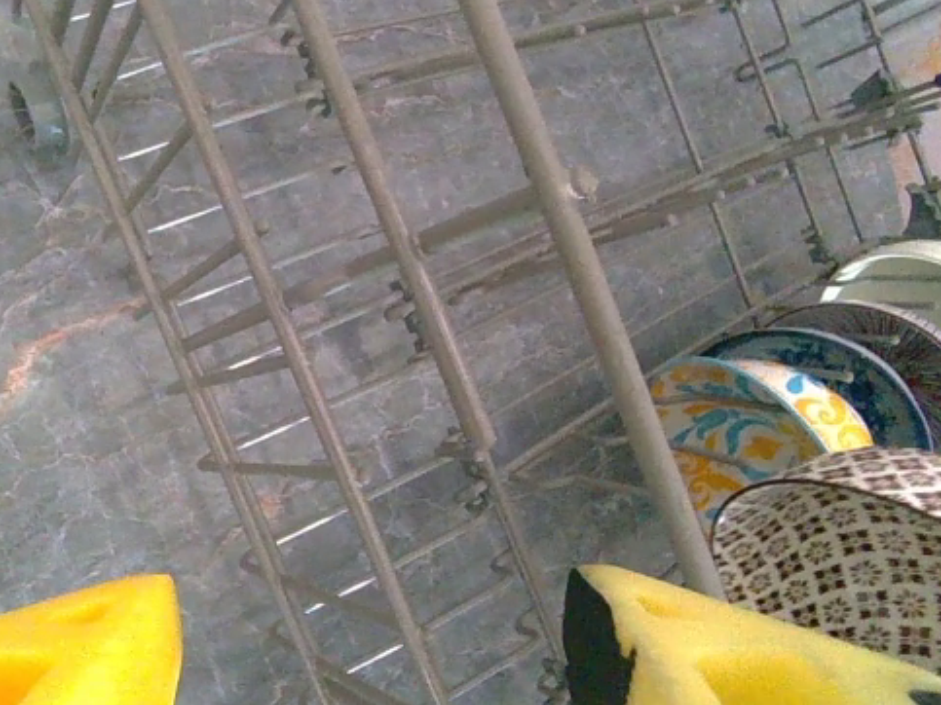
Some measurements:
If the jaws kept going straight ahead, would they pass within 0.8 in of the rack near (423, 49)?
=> no
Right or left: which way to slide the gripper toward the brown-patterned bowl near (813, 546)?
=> right
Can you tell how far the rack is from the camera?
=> 16.0 in
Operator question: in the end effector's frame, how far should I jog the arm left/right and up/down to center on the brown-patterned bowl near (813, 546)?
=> right by 6.0 in and down by 4.3 in
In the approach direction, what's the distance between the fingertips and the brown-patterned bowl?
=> 5.3 in
